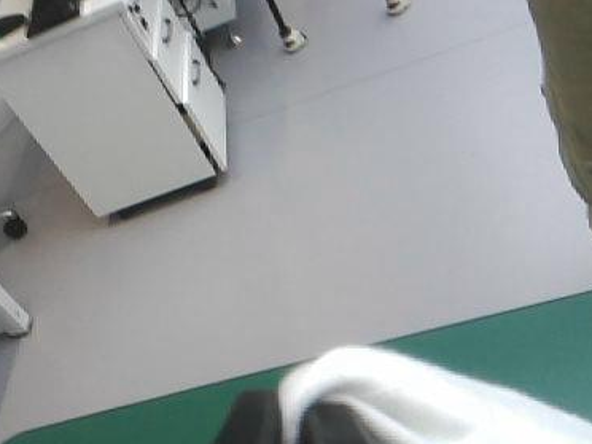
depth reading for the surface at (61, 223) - 8.3 feet
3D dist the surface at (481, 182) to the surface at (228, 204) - 2.4 feet
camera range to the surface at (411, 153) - 7.0 feet
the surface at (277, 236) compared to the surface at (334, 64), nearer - the surface at (277, 236)
